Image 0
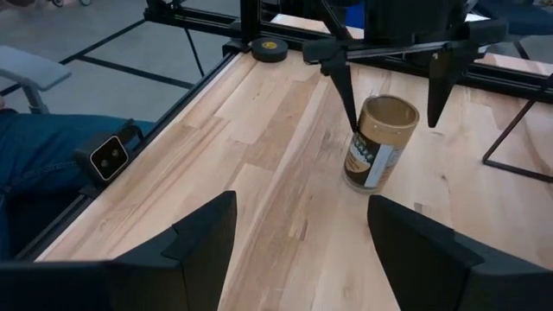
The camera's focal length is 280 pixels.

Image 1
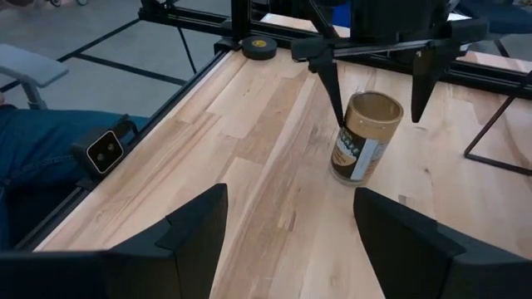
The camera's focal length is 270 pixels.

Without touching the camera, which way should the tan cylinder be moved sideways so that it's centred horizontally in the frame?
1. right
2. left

2. left

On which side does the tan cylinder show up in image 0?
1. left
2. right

2. right

